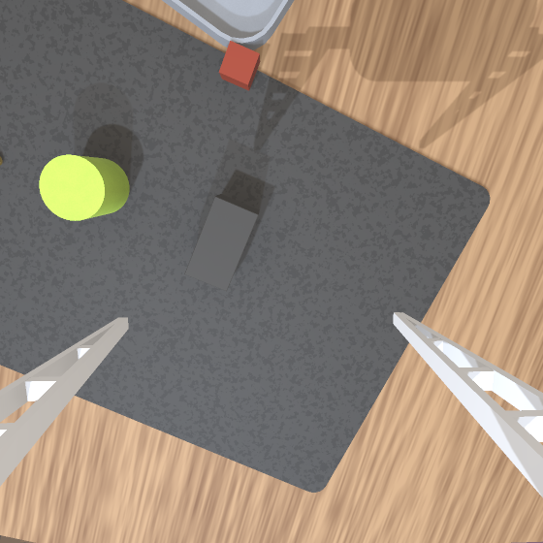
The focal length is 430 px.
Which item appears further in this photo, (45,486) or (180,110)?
(45,486)

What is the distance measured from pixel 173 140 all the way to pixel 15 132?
0.356 ft

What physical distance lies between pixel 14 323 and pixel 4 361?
33mm

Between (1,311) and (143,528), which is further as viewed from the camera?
(143,528)

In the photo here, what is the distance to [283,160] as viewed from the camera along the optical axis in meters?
0.302

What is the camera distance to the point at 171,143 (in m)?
0.299

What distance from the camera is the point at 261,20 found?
0.283 metres

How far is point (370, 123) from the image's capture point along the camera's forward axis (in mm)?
300

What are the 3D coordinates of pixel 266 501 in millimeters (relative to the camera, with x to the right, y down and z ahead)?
(-5, 197, 367)

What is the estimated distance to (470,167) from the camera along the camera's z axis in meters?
0.308

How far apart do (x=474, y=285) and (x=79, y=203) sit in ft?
0.932

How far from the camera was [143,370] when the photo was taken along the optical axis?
336 millimetres

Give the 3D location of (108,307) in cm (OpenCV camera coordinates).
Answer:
(-12.4, 2.8, 32.5)

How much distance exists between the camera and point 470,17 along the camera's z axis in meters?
0.286

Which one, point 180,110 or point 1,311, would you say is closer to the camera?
point 180,110

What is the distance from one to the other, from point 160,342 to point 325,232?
0.152m

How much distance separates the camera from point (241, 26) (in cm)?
28.4
